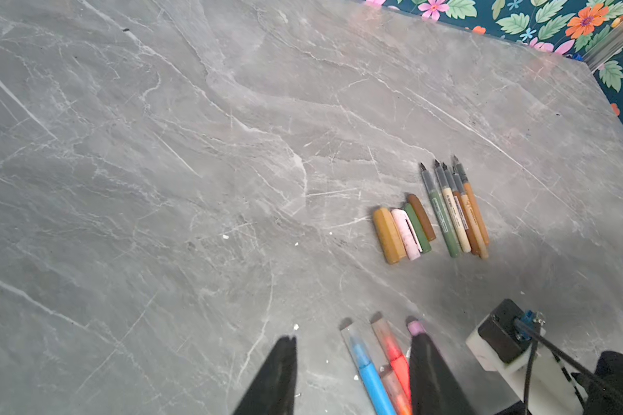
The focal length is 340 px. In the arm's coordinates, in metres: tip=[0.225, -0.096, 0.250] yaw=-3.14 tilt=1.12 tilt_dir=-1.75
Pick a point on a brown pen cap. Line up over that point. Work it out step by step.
Brown pen cap: pixel (412, 198)
Where the gripper would land: (245, 402)
Error right in the image ≈ 0.164 m
Error up in the image ≈ 0.199 m
Image right, in the arm's axes = (cos(yaw), sin(yaw)) = (cos(-3.14), sin(-3.14)) = (-1.000, -0.002)
Image up, in the arm's axes = (-sin(yaw), cos(yaw)) = (0.002, -1.000)
Move = error right · image right + error up · image up = 0.164 · (-1.000, -0.002) + 0.199 · (0.002, -1.000) = (-0.164, -0.199) m
Target = tip + move = (0.225, -0.096) + (-0.164, -0.199) = (0.061, -0.295) m
Length of the move = √((-0.164)² + (-0.199)²) = 0.258 m
Lined up already (within 0.02 m)? 0.258 ≥ 0.02, so no
